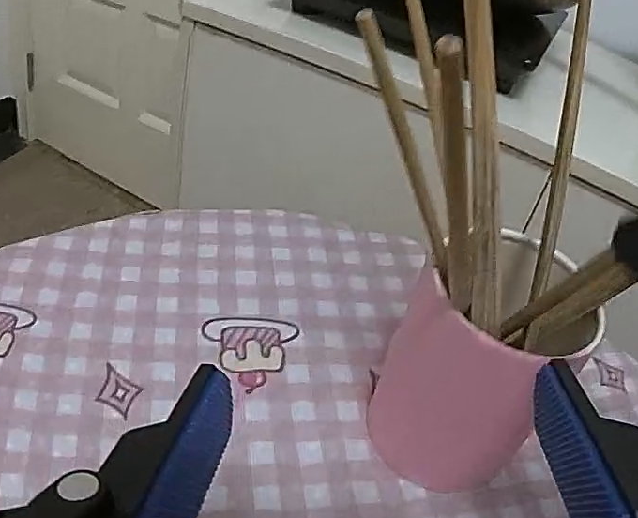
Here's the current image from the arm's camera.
Check whether the distance from the camera to pixel x=50, y=215 is below 9.9 feet. Write 1 for yes and 0 for no.
1
When you look at this picture and think about how far things are from the camera, which would you say is nearer, pixel x=375, y=268 or pixel x=69, y=10?
pixel x=375, y=268
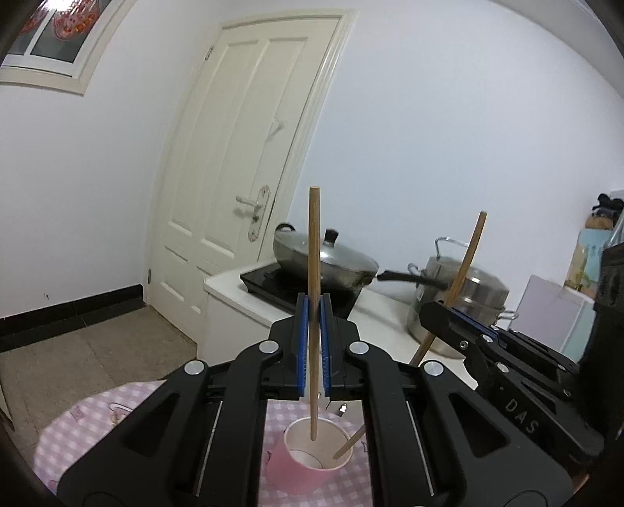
Check whether the distance from the camera to pixel x=402, y=215 is below 5 feet. Write 1 for yes and 0 for no.
1
When you look at this picture and think about how far things are from the camera, which would you say is nearer, pixel x=196, y=225 or pixel x=412, y=201?
pixel x=412, y=201
